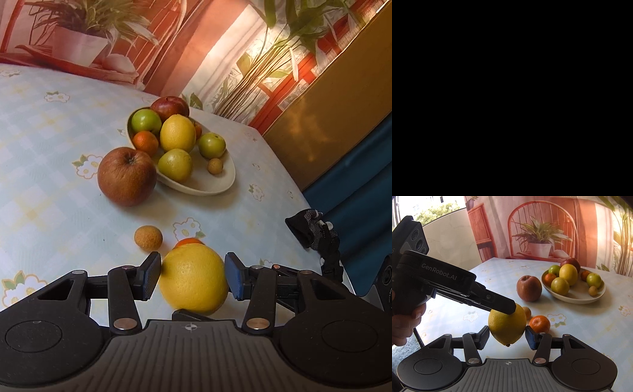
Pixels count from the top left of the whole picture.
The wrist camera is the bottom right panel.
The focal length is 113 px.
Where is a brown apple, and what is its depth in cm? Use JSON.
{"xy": [529, 288], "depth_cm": 24.7}
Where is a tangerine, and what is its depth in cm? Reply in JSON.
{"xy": [540, 323], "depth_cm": 17.9}
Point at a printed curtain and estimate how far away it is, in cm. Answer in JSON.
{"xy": [542, 226], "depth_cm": 47.0}
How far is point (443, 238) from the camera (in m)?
0.806
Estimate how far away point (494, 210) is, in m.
0.531
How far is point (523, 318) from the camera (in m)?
0.129
